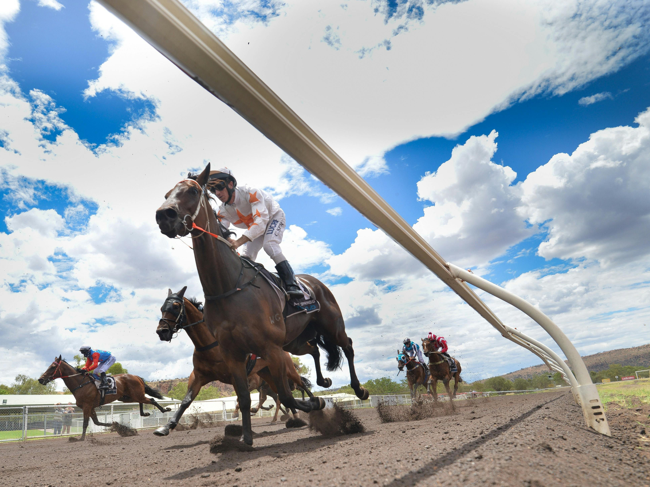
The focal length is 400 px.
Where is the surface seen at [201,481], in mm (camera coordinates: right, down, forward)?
(-841, 1622, 2705)

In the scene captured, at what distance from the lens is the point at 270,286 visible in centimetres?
462

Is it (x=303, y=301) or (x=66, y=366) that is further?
(x=66, y=366)

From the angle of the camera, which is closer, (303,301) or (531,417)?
(531,417)

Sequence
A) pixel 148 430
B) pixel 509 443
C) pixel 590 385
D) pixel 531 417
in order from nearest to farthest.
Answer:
pixel 509 443, pixel 590 385, pixel 531 417, pixel 148 430

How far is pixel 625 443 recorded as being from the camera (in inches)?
98.2

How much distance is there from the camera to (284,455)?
3.43 meters

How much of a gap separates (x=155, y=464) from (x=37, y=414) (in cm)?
1616

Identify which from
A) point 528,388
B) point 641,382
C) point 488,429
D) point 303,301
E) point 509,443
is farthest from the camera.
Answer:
point 528,388

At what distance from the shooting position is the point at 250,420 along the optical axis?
3.88 metres

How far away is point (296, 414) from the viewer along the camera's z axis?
27.4ft

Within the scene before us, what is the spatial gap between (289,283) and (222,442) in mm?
1934

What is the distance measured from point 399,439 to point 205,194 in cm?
303

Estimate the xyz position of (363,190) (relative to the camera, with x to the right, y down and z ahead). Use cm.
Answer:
(25, -34, 256)

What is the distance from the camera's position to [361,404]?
31.7 meters

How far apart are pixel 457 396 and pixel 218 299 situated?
97.3 ft

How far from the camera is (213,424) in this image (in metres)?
14.3

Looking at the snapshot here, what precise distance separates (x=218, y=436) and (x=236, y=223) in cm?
278

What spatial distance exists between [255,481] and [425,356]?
473 inches

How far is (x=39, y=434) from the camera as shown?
54.8 ft

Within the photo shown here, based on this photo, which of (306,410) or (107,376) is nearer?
(306,410)

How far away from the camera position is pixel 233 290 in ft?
13.5

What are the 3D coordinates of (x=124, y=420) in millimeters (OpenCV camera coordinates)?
(-10525, 9276, 20921)
